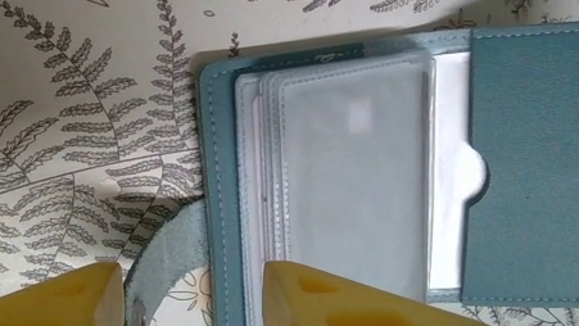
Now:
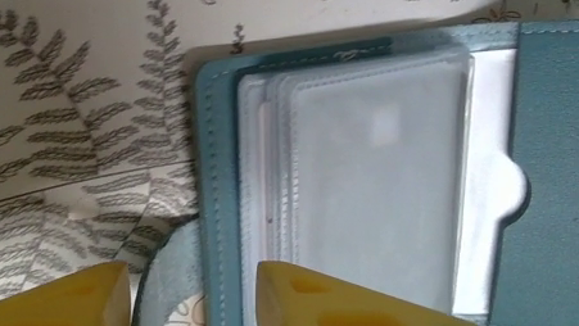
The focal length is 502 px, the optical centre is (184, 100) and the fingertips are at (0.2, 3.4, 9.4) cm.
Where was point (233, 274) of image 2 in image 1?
[234, 247]
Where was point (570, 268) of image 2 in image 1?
[527, 242]
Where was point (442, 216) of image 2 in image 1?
[414, 197]
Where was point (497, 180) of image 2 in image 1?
[461, 166]
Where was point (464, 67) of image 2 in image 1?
[425, 67]
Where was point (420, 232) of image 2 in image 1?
[395, 211]
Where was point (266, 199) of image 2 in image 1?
[261, 180]
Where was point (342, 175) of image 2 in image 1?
[325, 159]
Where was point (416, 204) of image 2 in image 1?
[390, 186]
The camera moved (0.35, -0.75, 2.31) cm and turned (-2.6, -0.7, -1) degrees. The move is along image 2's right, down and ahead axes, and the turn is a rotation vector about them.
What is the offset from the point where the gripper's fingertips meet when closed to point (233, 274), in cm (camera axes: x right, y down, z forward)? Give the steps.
In image 1: (234, 247)
Lens distortion: small
Without the rotation = (234, 247) rotated by (2.6, 0.7, 1) degrees = (237, 224)
Disparity in y = 224 − 274 = -50 px
Pixels from centre = 224 − 100 = 124 px
Depth = (focal length × move down − pixels from centre × move ahead) ÷ disparity = (502 × (-0.75) − 124 × 2.31) ÷ (-50) = (-376.5 − 286.44) ÷ (-50) = -662.94 ÷ (-50) = 13.3 cm
Right of the camera = (x − centre x) × depth ÷ focal length = (233 − 184) × 13.3 ÷ 502 = 1.3 cm
Down from the camera = (y − centre y) × depth ÷ focal length = (274 − 100) × 13.3 ÷ 502 = 4.6 cm
From the fingertips = (right, down, depth) − fingertips = (1.3, 4.6, 13.3) − (0.2, 3.4, 9.4) = (1.1, 1.2, 3.9) cm
Between the fingers? no
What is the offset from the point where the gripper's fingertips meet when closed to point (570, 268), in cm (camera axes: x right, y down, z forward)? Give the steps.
In image 1: (527, 242)
Lens distortion: small
Without the rotation = (527, 242) rotated by (2.6, 0.7, 1) degrees = (530, 225)
Disparity in y = 225 − 268 = -43 px
Pixels from centre = 225 − 100 = 125 px
Depth = (focal length × move down − pixels from centre × move ahead) ÷ disparity = (502 × (-0.75) − 125 × 2.31) ÷ (-43) = (-376.5 − 288.75) ÷ (-43) = -665.25 ÷ (-43) = 15.5 cm
Right of the camera ≈ 12.1 cm
Down from the camera ≈ 5.3 cm
From the fingertips = (right, down, depth) − fingertips = (12.1, 5.3, 15.5) − (0.2, 3.4, 9.4) = (11.9, 1.9, 6.1) cm
Between the fingers? no
